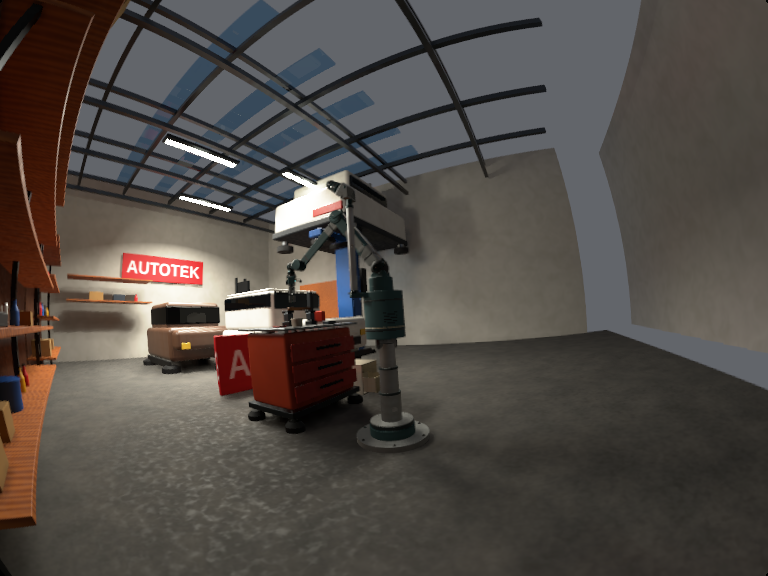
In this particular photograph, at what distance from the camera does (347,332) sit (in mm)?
3058

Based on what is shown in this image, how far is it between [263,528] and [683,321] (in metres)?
6.48

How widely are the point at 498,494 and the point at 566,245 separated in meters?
7.14

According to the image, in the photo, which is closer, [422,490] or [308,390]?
[422,490]

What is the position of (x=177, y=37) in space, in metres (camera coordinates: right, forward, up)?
(-2.674, 2.000, 3.244)

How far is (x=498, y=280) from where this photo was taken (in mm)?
7303

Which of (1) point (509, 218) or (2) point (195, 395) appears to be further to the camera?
(1) point (509, 218)

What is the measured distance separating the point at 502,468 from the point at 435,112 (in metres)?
5.86

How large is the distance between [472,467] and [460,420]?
2.641ft

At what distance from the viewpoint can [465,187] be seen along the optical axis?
307.70 inches

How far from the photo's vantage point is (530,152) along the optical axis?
6905mm

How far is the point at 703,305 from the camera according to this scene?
2535 mm

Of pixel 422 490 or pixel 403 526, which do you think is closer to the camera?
pixel 403 526

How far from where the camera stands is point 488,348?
6.10 meters

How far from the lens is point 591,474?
1.01 m

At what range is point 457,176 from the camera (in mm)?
7936

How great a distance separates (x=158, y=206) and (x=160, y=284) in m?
2.44

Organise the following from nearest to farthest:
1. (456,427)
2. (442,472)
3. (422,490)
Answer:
(422,490) → (442,472) → (456,427)

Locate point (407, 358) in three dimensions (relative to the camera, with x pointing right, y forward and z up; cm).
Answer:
(49.2, 590.3, -147.7)

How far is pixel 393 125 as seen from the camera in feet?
17.79

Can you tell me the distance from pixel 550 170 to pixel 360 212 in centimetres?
541.3

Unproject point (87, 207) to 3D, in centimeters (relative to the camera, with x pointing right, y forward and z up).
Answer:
(-849.8, 486.1, 230.7)

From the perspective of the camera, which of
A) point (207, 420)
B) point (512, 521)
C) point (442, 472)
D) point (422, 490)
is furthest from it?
point (207, 420)
